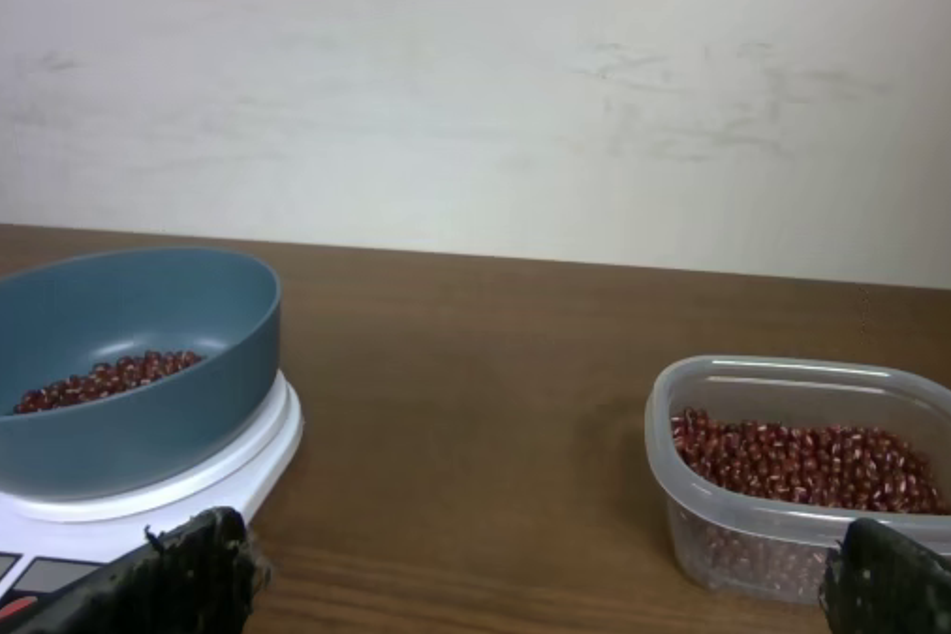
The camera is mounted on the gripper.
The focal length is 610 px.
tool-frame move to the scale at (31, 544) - Left by 9 in / down by 5 in / forward by 5 in.
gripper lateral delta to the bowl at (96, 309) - Left by 11 in.
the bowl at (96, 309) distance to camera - 14 in.
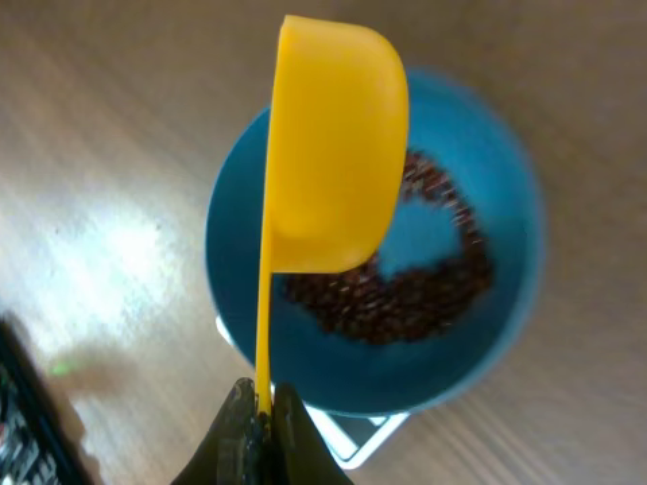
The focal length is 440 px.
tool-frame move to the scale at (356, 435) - Right by 2 in / down by 7 in / forward by 5 in.
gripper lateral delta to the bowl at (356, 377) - Right by 2 in.
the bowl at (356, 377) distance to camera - 9 in.
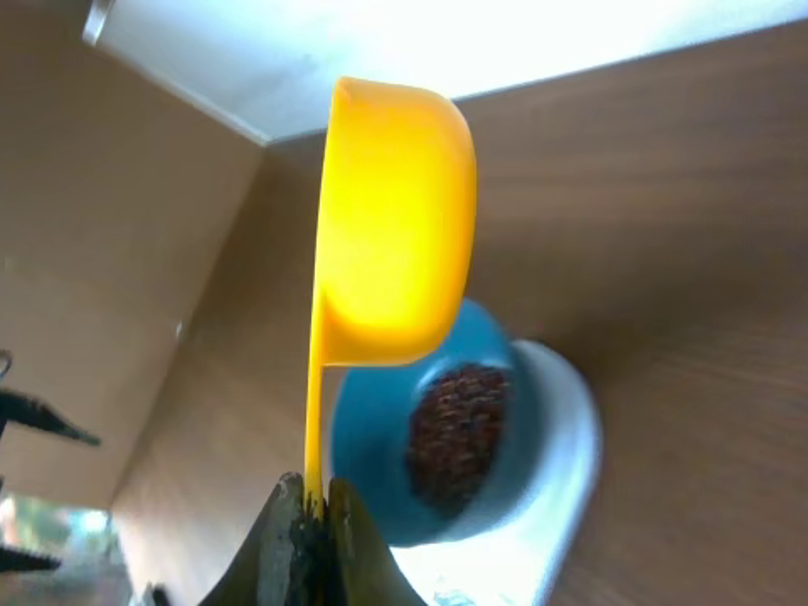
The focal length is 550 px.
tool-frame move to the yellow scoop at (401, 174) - Right by 1 in / up by 2 in / forward by 1 in.
